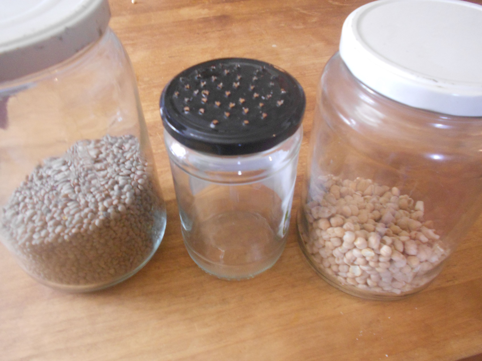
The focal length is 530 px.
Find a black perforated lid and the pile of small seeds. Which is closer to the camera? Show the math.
Black perforated lid: pixel (232, 107), depth ≈ 31.0 cm
Pile of small seeds: pixel (370, 237), depth ≈ 35.4 cm
Compare the depths: 31.0 < 35.4
Closer: black perforated lid
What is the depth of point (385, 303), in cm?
37.1
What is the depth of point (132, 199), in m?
0.354
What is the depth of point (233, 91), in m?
0.322
